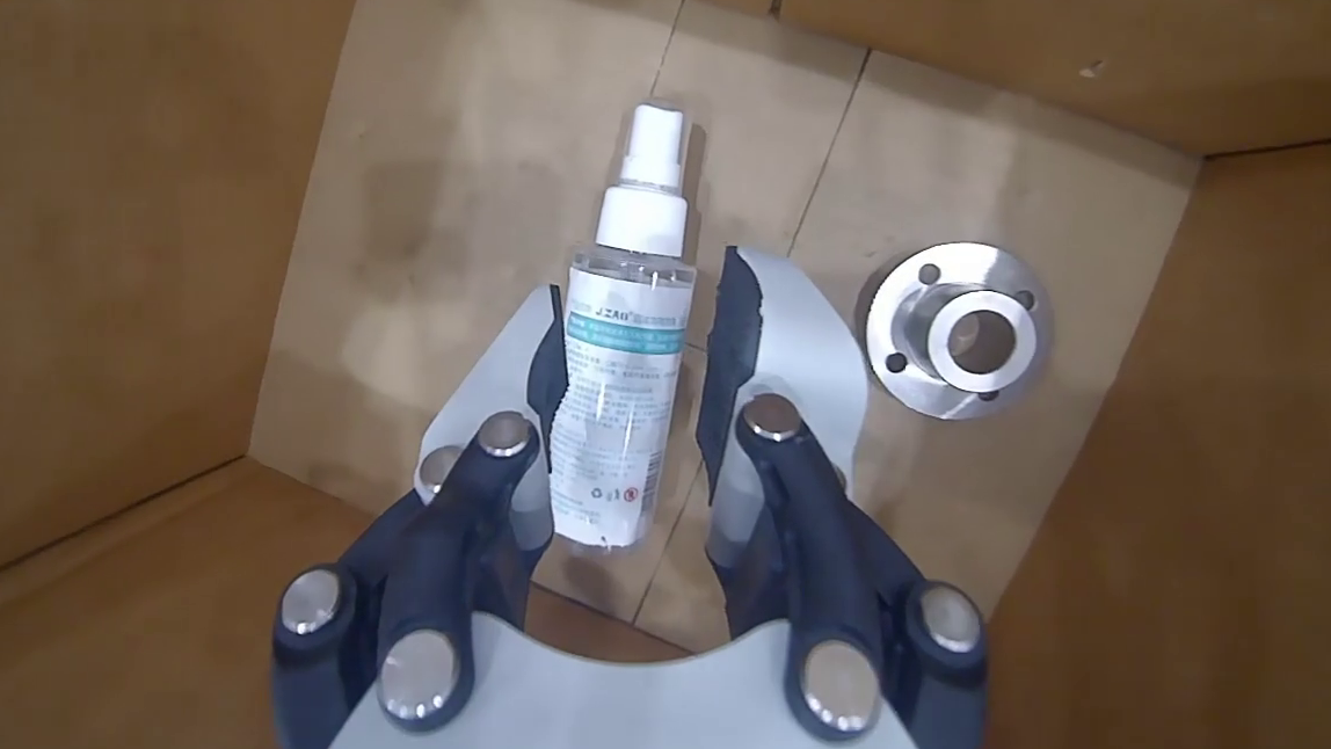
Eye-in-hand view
**Question:** How far does the spray bottle near column 630, row 295 sit from the round metal flange near column 959, row 329?
[A] 194 mm
[B] 355 mm
[C] 106 mm
**Answer:** C

**Question:** Please tell me the depth of the spray bottle as seen from the camera.
[A] 84 mm
[B] 146 mm
[C] 254 mm
**Answer:** B

**Question:** please estimate depth for the round metal flange near column 959, row 329
[A] 170 mm
[B] 90 mm
[C] 323 mm
[D] 48 mm
**Answer:** A

**Question:** Width across the round metal flange near column 959, row 329, please.
[A] 58 mm
[B] 29 mm
[C] 115 mm
[D] 15 mm
**Answer:** A

